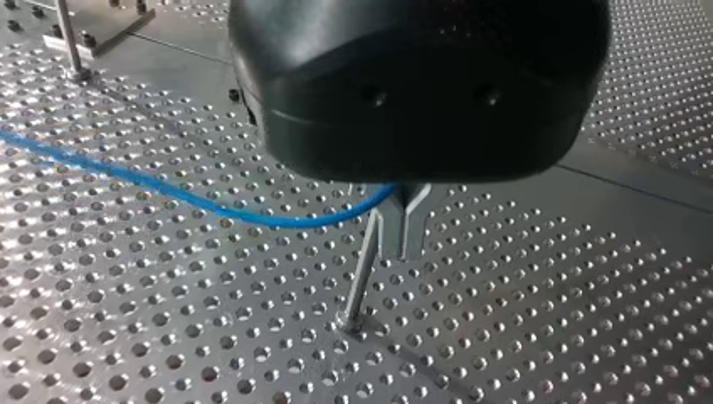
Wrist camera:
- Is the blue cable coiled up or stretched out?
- Stretched out in a gentle curve.
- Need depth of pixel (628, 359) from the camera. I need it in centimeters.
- approx. 32.4cm
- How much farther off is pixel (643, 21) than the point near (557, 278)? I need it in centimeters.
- approx. 35.2cm
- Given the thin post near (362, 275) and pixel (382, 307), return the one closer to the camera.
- the thin post near (362, 275)
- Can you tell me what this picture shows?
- A rounded black device with grey gripper fingers is above a metal surface full of holes, with a blue cable and slim metal posts nearby.
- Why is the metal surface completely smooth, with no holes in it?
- It isn't; it's covered in holes.
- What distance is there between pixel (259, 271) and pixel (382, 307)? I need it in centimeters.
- approx. 8.1cm
